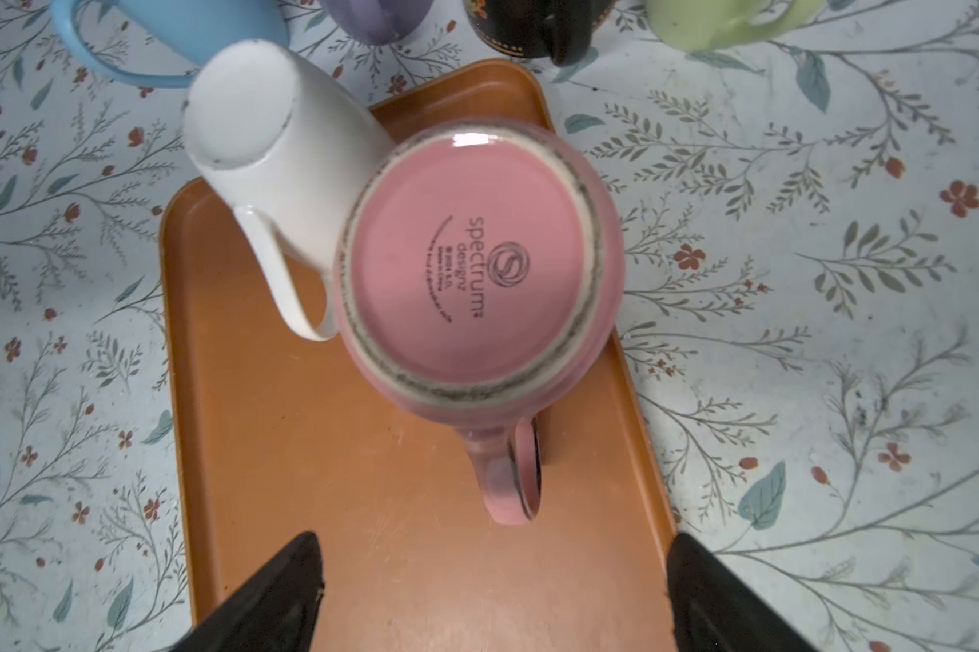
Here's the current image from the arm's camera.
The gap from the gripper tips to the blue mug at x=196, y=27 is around 12.4 inches.
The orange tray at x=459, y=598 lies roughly 5.4 inches from the fingertips.
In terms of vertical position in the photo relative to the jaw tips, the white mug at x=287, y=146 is further up.
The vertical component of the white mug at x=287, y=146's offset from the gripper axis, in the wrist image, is 3.2 inches up.
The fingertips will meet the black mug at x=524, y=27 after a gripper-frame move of 0.8 inches right, 5.3 inches up and 8.3 inches forward.
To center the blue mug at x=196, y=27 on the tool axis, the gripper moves 6.9 inches left and 5.4 inches up.
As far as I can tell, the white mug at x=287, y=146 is 5.5 inches from the camera.
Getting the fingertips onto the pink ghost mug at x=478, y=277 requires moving 0.1 inches left, 2.1 inches up and 1.6 inches forward.
